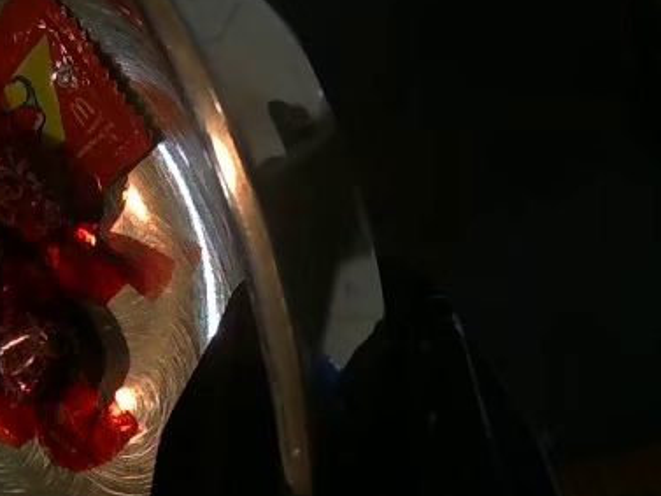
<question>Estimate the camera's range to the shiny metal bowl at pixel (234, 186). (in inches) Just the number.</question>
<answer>2.6</answer>
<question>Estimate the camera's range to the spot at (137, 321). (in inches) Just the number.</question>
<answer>5.7</answer>
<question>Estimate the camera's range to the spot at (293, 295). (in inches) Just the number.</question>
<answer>2.8</answer>
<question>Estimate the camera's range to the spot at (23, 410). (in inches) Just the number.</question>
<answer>6.0</answer>
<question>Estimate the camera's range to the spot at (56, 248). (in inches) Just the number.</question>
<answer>5.5</answer>
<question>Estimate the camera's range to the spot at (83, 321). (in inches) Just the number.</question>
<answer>5.7</answer>
